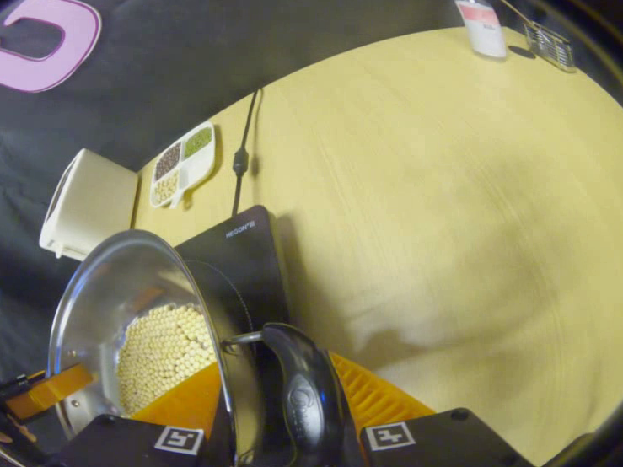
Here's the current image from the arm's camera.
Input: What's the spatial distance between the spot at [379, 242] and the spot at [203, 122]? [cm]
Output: 43.3 centimetres
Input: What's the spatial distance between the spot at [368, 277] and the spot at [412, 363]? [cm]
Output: 9.7 centimetres
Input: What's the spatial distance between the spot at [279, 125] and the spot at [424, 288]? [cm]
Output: 31.8 centimetres
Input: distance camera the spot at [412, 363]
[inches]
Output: 7.6 inches
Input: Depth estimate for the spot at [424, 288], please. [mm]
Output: 216 millimetres
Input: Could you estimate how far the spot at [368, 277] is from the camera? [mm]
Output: 241 millimetres
